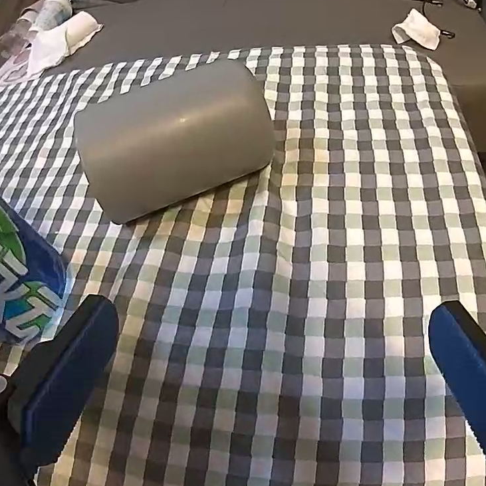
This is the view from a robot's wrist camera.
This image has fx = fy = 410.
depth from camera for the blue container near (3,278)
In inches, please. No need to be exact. About 6in.
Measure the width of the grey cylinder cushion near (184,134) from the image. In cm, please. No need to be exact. I'd put it at 7cm.
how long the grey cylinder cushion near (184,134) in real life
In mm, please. Maybe 100mm.
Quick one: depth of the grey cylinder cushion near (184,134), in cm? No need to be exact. Close to 20cm.
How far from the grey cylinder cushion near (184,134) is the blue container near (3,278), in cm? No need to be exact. I get 12cm.
